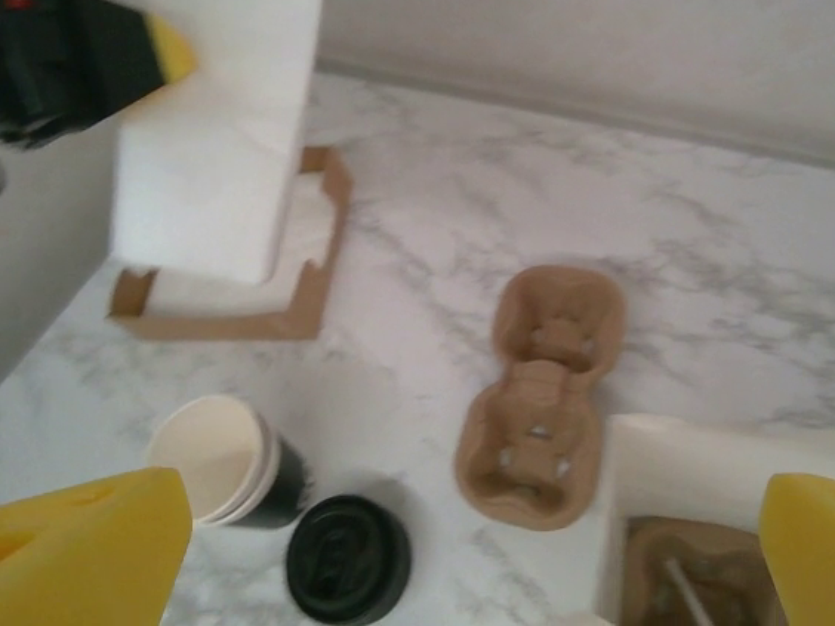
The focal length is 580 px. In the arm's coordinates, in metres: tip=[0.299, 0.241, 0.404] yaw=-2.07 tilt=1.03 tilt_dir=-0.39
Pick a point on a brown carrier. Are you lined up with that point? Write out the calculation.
Brown carrier: at (649, 576)
Going straight down, the gripper lands: below the picture
Offset right in the picture ≈ 0.053 m
Offset up in the picture ≈ 0.029 m
Picture right, in the arm's axes = (cos(yaw), sin(yaw)) = (cos(-2.07), sin(-2.07)) = (-0.479, -0.878)
Picture up, in the arm's axes = (-sin(yaw), cos(yaw)) = (0.878, -0.479)
Move = offset right × picture right + offset up × picture up = 0.053 × (-0.479, -0.878) + 0.029 × (0.878, -0.479) = (0.000, -0.060) m
New position = tip + move = (0.299, 0.241) + (0.000, -0.060) = (0.299, 0.181) m
Length of the move = √(0.000² + (-0.060)²) = 0.060 m
Lined up (within 0.02 m)? 0.060 ≥ 0.02, so no
